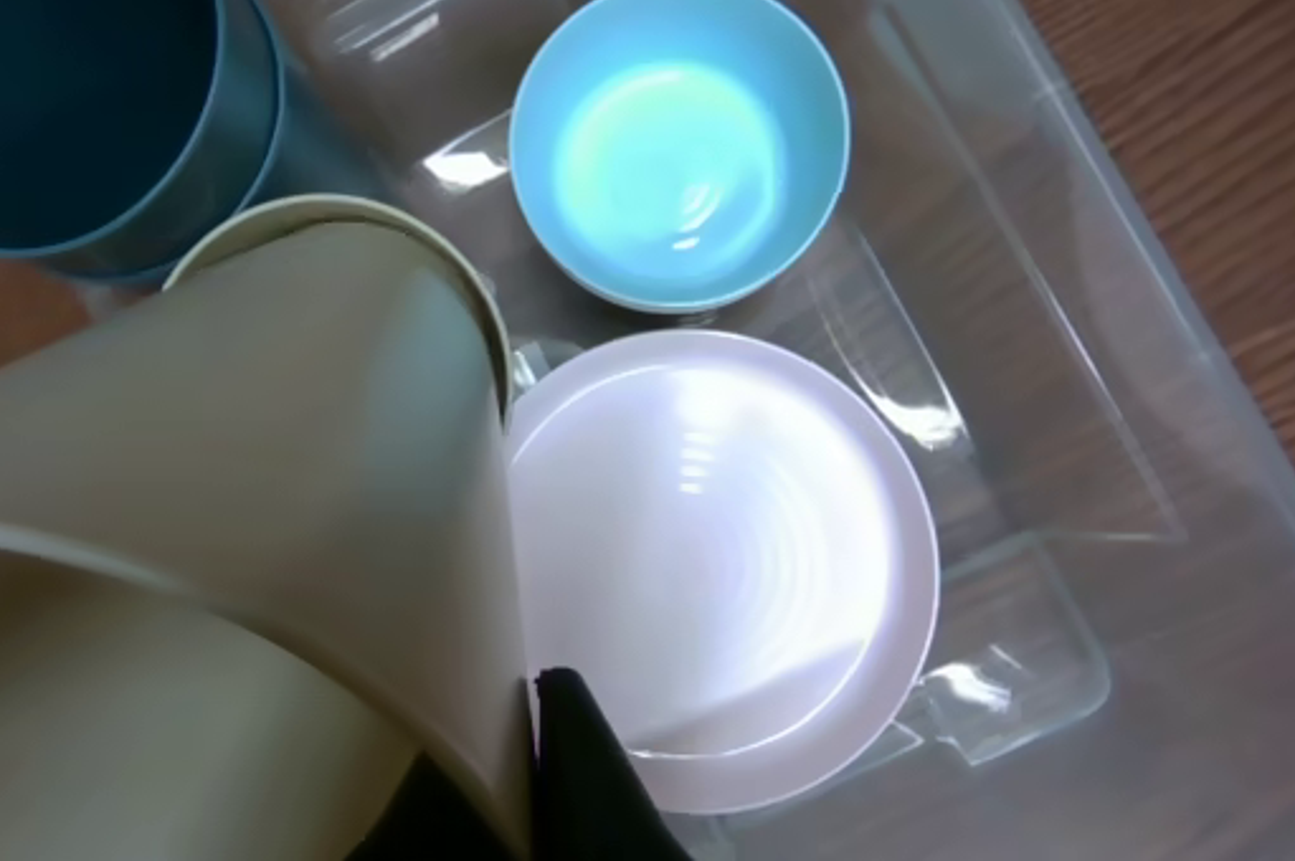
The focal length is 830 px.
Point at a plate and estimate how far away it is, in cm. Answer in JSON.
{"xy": [715, 558], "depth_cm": 33.2}
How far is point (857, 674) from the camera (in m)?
0.32
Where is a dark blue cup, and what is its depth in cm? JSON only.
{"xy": [36, 89], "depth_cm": 21.3}
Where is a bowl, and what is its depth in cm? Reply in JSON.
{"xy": [680, 138], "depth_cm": 32.5}
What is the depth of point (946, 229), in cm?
34.9
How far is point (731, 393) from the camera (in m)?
0.33
